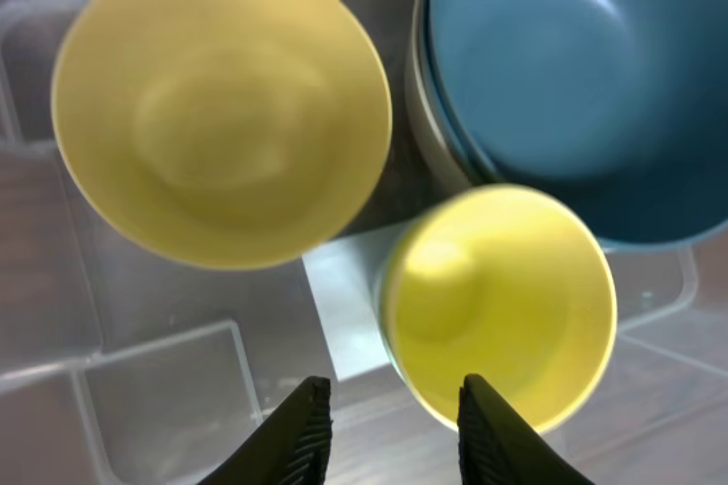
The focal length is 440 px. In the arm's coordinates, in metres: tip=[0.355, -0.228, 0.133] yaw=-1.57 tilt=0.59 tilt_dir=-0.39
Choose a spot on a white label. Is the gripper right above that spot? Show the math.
White label: at (343, 309)
Where the gripper would land: (317, 328)
Offset right in the image ≈ 0.013 m
Offset up in the image ≈ 0.010 m
Image right, in the arm's axes = (cos(yaw), sin(yaw)) = (cos(-1.57), sin(-1.57)) = (0.001, -1.000)
Image up, in the arm's axes = (-sin(yaw), cos(yaw)) = (1.000, 0.001)
Move = offset right × image right + offset up × image up = 0.013 × (0.001, -1.000) + 0.010 × (1.000, 0.001) = (0.010, -0.013) m
Goal = tip + move = (0.355, -0.228) + (0.010, -0.013) = (0.365, -0.241) m
Length of the move = √(0.010² + (-0.013)²) = 0.016 m
Lined up (within 0.02 m)? 0.016 < 0.02, so yes
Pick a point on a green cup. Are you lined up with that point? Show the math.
Green cup: at (503, 310)
Where the gripper would land: (317, 328)
Offset right in the image ≈ 0.076 m
Offset up in the image ≈ 0.013 m
Image right, in the arm's axes = (cos(yaw), sin(yaw)) = (cos(-1.57), sin(-1.57)) = (0.001, -1.000)
Image up, in the arm's axes = (-sin(yaw), cos(yaw)) = (1.000, 0.001)
Move = offset right × image right + offset up × image up = 0.076 × (0.001, -1.000) + 0.013 × (1.000, 0.001) = (0.013, -0.076) m
Goal = tip + move = (0.355, -0.228) + (0.013, -0.076) = (0.368, -0.304) m
Length of the move = √(0.013² + (-0.076)²) = 0.077 m
Lined up (within 0.02 m)? 0.077 ≥ 0.02, so no
